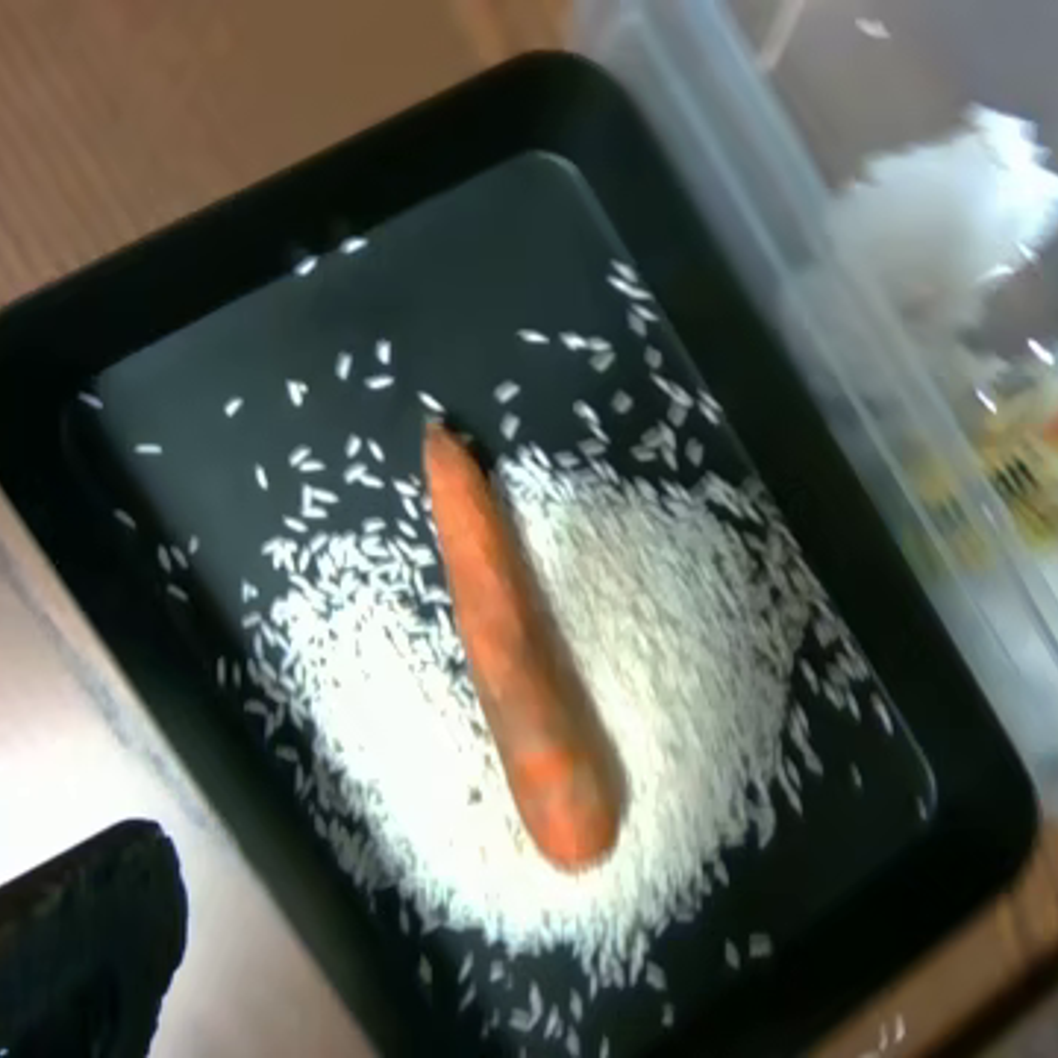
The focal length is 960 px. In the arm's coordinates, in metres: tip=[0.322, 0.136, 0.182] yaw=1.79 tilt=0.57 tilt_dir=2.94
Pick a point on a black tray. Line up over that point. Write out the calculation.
Black tray: pixel (524, 148)
Spot straight below the gripper: (457, 683)
Error right in the image ≈ 0.016 m
Error up in the image ≈ 0.161 m
Image right, in the arm's axes = (cos(yaw), sin(yaw)) = (cos(1.79), sin(1.79)) = (-0.217, 0.976)
Image up, in the arm's axes = (-sin(yaw), cos(yaw)) = (-0.976, -0.217)
Move = error right * image right + error up * image up = 0.016 * (-0.217, 0.976) + 0.161 * (-0.976, -0.217) = (-0.161, -0.019) m
New position = tip + move = (0.322, 0.136) + (-0.161, -0.019) = (0.161, 0.117) m
Length of the move = sqrt((-0.161)^2 + (-0.019)^2) = 0.162 m
Lined up to begin with (within 0.02 m)? 0.162 >= 0.02, so no
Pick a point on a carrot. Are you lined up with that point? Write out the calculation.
Carrot: pixel (539, 709)
Spot straight below the gripper: (457, 683)
Error right in the image ≈ 0.020 m
Error up in the image ≈ -0.006 m
Image right, in the arm's axes = (cos(yaw), sin(yaw)) = (cos(1.79), sin(1.79)) = (-0.217, 0.976)
Image up, in the arm's axes = (-sin(yaw), cos(yaw)) = (-0.976, -0.217)
Move = error right * image right + error up * image up = 0.020 * (-0.217, 0.976) + (-0.006) * (-0.976, -0.217) = (0.002, 0.021) m
New position = tip + move = (0.322, 0.136) + (0.002, 0.021) = (0.324, 0.157) m
Length of the move = sqrt(0.002^2 + 0.021^2) = 0.021 m
Lined up (within 0.02 m)? 0.021 >= 0.02, so no
